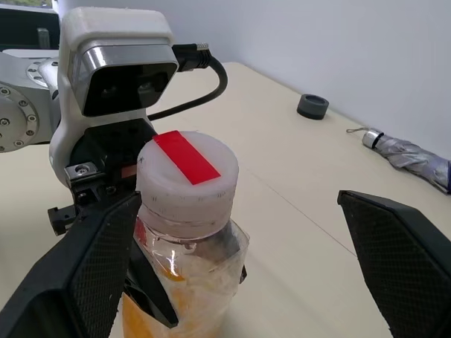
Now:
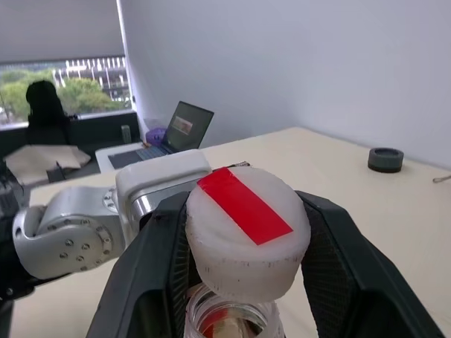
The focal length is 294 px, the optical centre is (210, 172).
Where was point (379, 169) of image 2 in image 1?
[307, 114]
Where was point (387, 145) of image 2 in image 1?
[316, 93]
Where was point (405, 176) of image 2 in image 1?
[326, 124]
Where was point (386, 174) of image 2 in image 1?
[311, 121]
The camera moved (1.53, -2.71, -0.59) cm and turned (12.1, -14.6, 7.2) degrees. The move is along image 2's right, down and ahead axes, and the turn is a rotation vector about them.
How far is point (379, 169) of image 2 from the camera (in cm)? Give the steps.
Match in image 1: (307, 114)
Lens distortion: small
Without the rotation = (307, 114) rotated by (-12.1, 14.6, -7.2) degrees = (391, 156)
Parallax in y = 156 − 169 = -13 px
Pixels from centre = 156 − 172 = -16 px
Depth = (focal length × move down − pixels from centre × move ahead) / parallax = (294 × (-2.71) − (-16) × (-0.59)) / (-13) = (-796.74 − 9.44) / (-13) = -806.18 / (-13) = 62.0 cm
